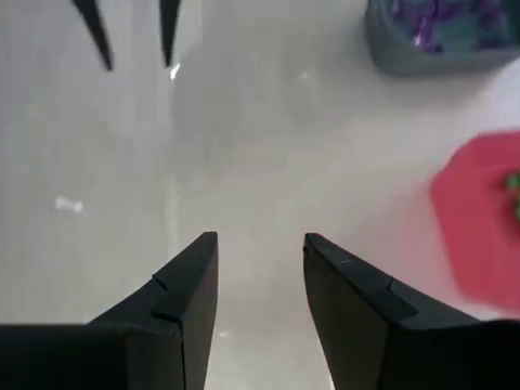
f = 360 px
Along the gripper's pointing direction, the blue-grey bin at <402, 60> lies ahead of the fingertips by 23 cm.
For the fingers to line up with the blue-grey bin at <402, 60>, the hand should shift 13 cm right.
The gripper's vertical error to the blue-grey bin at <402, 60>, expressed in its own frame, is 6 cm up.
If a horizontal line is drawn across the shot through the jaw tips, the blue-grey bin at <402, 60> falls above it.
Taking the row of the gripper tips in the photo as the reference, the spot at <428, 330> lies below it.
